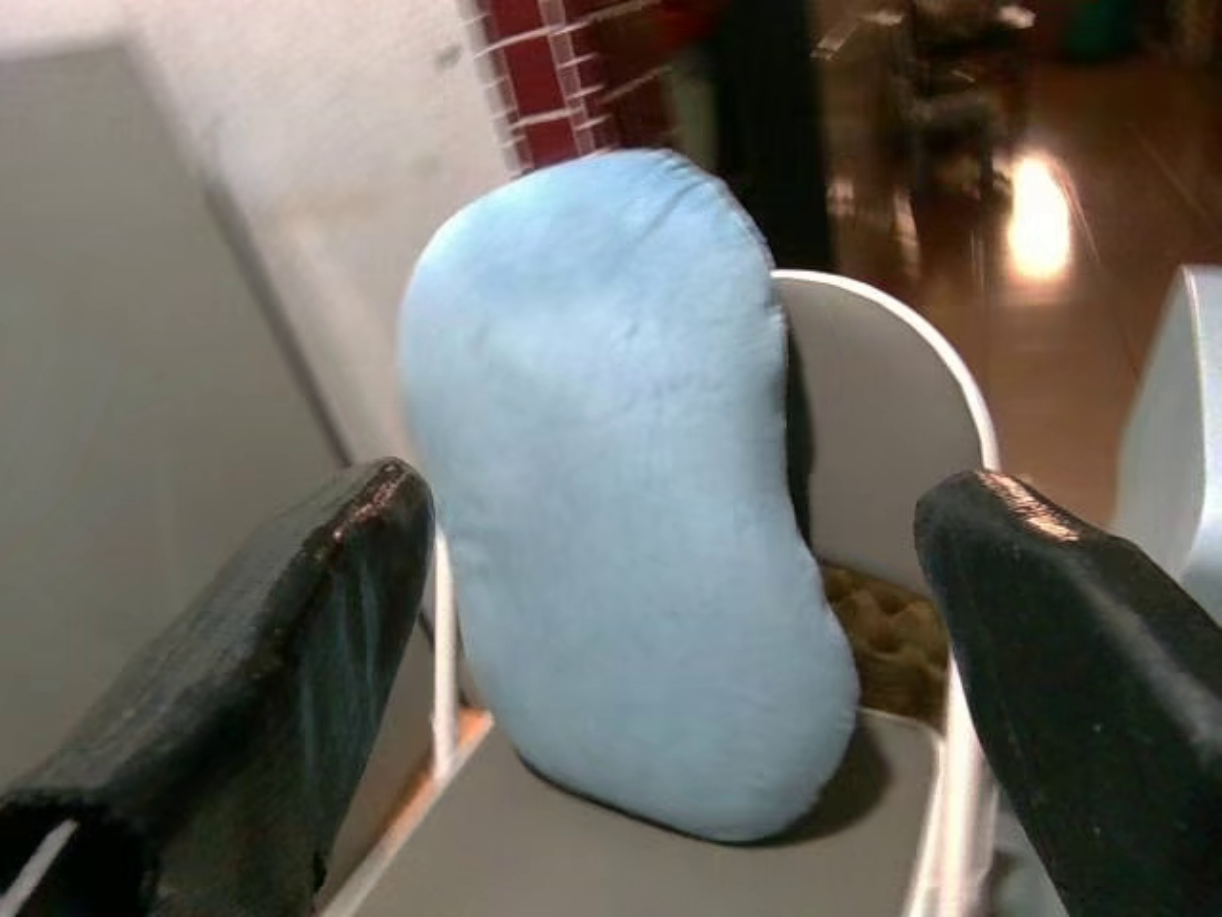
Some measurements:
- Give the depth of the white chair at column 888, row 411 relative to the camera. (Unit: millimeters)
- 473 mm
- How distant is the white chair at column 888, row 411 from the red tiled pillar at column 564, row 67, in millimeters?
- 313 mm
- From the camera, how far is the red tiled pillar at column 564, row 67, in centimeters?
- 51.7 cm
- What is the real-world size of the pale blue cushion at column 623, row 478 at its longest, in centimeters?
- 45.5 cm
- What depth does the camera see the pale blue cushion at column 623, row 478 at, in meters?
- 0.479 m
